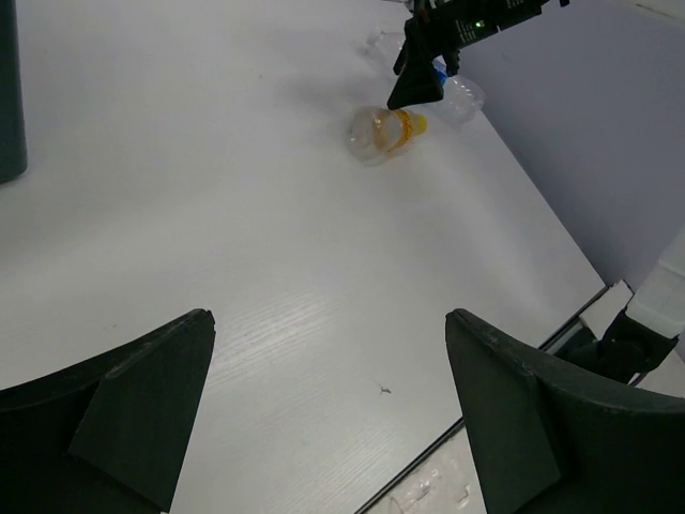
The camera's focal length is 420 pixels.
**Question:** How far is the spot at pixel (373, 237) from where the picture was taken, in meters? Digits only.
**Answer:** 0.527

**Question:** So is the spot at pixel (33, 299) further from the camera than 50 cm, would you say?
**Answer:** No

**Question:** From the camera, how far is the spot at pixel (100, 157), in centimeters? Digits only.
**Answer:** 40.4

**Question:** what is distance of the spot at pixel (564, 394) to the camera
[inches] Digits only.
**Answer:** 2.7

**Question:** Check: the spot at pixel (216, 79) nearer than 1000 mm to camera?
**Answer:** Yes

